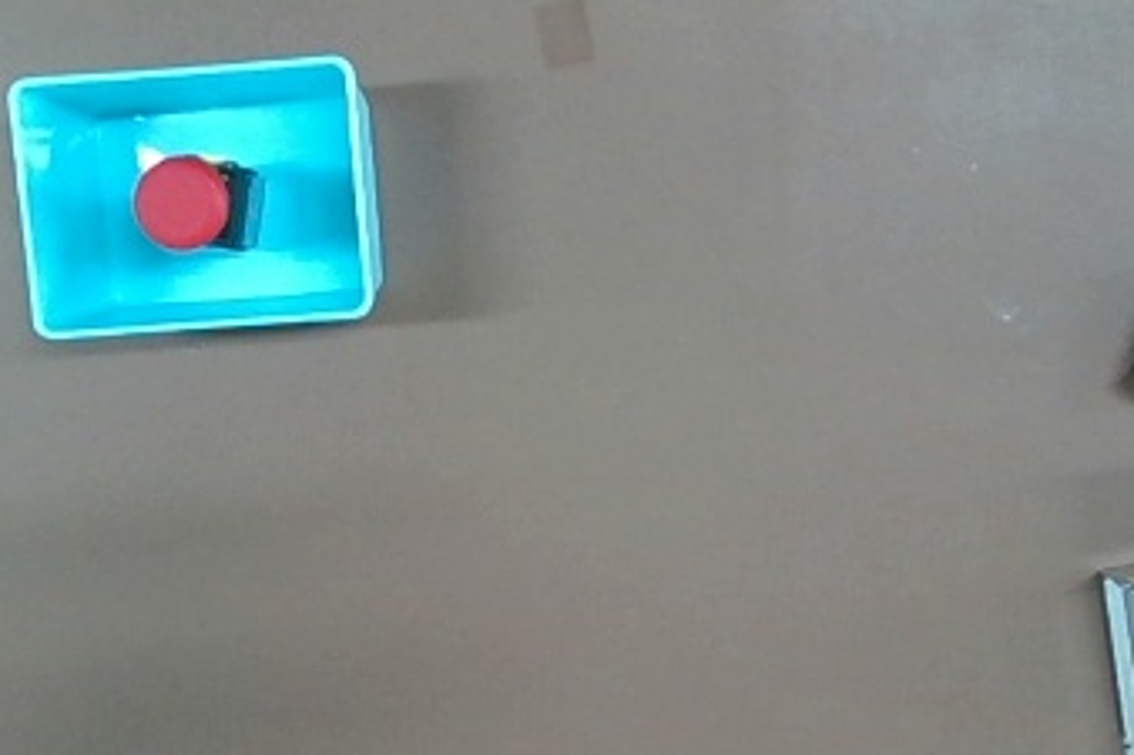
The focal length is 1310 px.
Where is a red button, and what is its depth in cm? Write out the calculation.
Pixel: (182, 196)
Endpoints: (135, 201), (229, 201)
Span in pixels = 229 - 135 = 94 px
True span ~ 3.9 cm
Depth = focal length * true span / span in pixels = 1310 * 3.9 / 94 = 54.4 cm
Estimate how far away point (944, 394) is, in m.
0.621
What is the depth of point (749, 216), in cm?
61.2
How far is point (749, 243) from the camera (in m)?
0.614
